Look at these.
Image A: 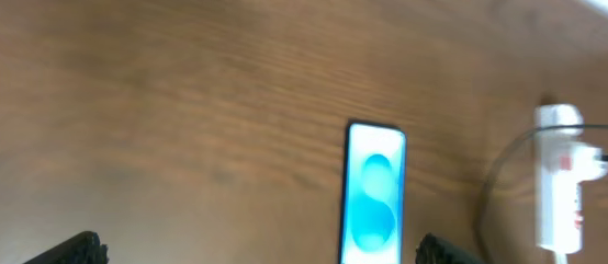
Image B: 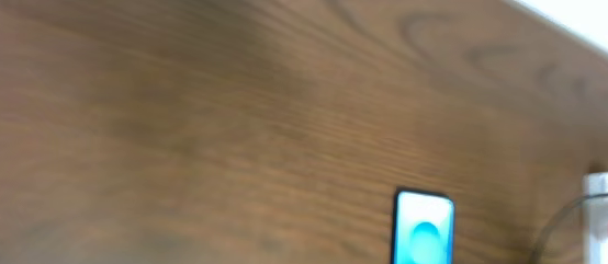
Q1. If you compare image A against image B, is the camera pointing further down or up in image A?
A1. down

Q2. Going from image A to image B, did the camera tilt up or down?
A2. up

